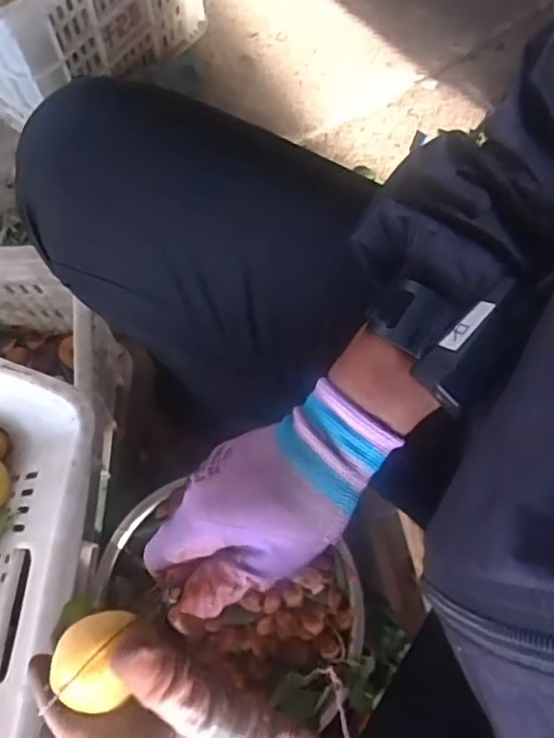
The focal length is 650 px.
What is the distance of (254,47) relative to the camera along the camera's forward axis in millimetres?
918

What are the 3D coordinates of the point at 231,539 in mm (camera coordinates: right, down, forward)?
(-25, 88, 341)

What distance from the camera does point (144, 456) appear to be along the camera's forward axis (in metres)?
0.80

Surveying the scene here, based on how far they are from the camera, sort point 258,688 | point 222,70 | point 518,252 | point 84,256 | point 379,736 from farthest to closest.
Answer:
point 222,70 > point 258,688 > point 379,736 > point 84,256 > point 518,252

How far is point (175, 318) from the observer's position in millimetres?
435

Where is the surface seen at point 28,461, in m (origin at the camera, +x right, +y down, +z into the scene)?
(-0.224, 0.082, 0.568)

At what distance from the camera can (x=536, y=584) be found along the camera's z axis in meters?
0.17

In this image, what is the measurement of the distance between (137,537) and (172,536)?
1.282 feet

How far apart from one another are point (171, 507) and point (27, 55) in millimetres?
536

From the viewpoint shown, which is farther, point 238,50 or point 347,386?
point 238,50

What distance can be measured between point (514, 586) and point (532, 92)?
0.25 m

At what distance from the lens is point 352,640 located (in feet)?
2.27

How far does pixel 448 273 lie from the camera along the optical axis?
351 millimetres

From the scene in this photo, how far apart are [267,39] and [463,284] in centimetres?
71.9

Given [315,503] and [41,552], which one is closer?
[315,503]

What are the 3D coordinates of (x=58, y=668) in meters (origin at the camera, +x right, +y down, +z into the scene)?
(-0.109, 0.147, 0.318)

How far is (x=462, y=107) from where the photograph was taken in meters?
0.93

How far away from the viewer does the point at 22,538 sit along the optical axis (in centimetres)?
53.2

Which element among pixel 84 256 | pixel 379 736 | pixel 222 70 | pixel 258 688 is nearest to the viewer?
pixel 84 256

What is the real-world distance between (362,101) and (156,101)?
568 mm

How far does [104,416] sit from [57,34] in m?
0.45

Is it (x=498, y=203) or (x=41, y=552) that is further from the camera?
(x=41, y=552)

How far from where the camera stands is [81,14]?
71.9cm
